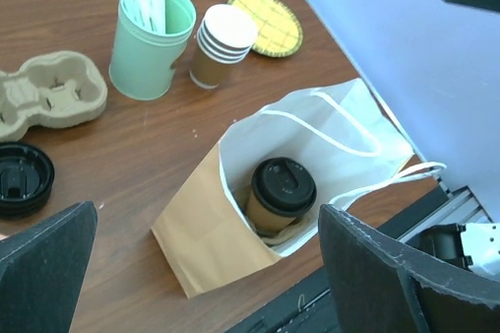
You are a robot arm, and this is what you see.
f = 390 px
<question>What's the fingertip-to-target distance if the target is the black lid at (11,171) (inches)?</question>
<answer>Roughly 16 inches</answer>
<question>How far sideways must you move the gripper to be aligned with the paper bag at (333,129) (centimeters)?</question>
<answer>14 centimeters to the right</answer>
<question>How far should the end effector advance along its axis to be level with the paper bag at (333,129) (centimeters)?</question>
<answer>Roughly 26 centimeters</answer>
